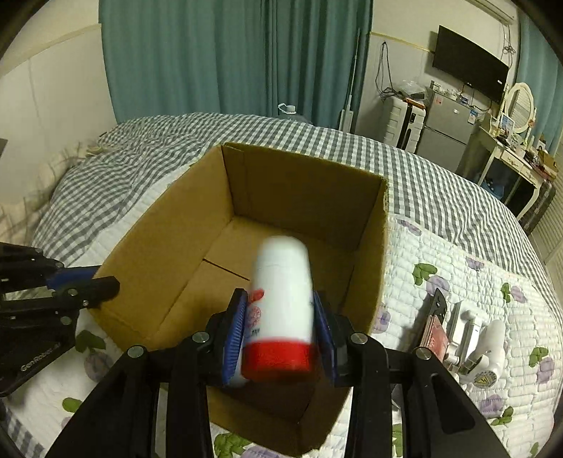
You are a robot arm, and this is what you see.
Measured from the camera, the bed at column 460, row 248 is 11.0 inches away.
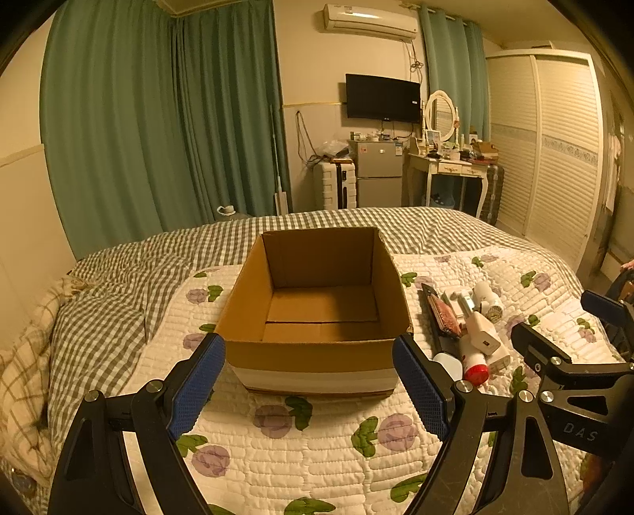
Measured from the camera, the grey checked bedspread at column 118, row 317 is 14.1 inches away.
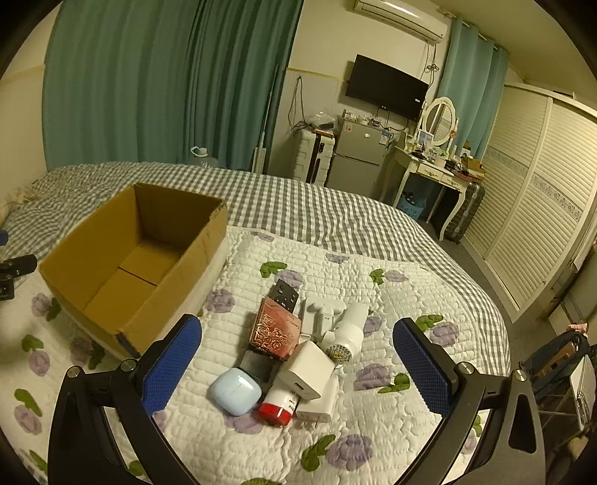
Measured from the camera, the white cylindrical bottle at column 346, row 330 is 10.1 inches away.
